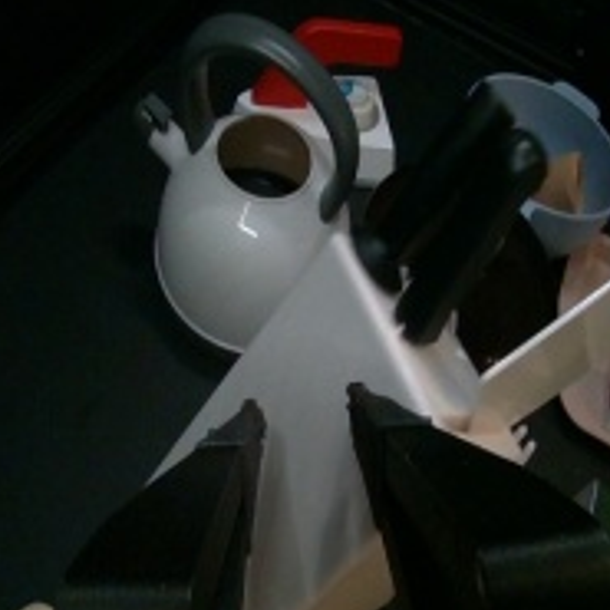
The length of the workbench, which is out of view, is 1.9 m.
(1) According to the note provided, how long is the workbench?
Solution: The workbench is 1.9 m long.
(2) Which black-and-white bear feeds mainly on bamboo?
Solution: The giant panda feeds mainly on bamboo.
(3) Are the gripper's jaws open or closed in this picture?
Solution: Open
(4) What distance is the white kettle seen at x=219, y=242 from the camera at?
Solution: I'd say 27.8 cm.
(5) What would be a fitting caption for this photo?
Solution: A gripper reaches toward a pale block with black handles, beside a white kettle in dim light.
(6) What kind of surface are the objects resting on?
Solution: A dark, nearly black surface
